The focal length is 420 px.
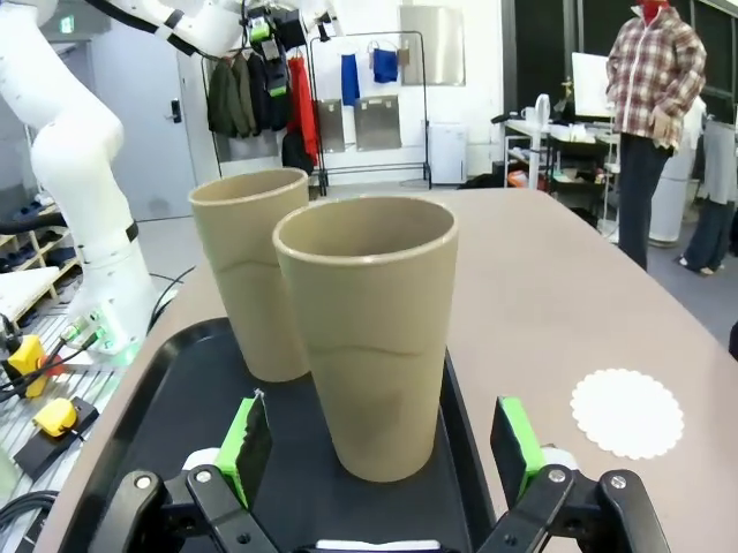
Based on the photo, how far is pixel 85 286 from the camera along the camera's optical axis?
570 millimetres

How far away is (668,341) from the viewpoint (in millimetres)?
330

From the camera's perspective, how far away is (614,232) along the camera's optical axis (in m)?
2.549

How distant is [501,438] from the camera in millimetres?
124

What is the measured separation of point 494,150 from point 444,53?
1.074 meters

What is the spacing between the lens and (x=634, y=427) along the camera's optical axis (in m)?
0.253

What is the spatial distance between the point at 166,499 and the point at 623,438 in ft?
0.940

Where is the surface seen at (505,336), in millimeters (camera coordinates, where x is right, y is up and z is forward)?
(122, -43, 366)

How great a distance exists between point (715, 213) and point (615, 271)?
2340mm

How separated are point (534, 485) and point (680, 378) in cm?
30.4

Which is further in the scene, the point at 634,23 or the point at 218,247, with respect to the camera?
the point at 634,23

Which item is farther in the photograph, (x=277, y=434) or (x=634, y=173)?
(x=634, y=173)

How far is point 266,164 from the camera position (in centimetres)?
377.7

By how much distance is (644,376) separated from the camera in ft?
0.977

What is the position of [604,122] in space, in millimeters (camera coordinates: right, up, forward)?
(1678, 1209, 2513)

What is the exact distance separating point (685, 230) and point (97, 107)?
3.713 meters

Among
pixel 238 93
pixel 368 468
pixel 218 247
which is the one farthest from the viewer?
pixel 238 93

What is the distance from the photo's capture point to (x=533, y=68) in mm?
3575

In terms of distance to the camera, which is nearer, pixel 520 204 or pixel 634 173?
pixel 520 204

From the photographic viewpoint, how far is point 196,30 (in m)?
0.599

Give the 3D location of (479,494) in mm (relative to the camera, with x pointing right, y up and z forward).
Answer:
(61, -117, 214)

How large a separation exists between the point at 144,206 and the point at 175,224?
50.2 centimetres

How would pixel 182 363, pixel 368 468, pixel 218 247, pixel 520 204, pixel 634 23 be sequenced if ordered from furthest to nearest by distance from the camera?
pixel 634 23 > pixel 520 204 > pixel 182 363 > pixel 218 247 > pixel 368 468
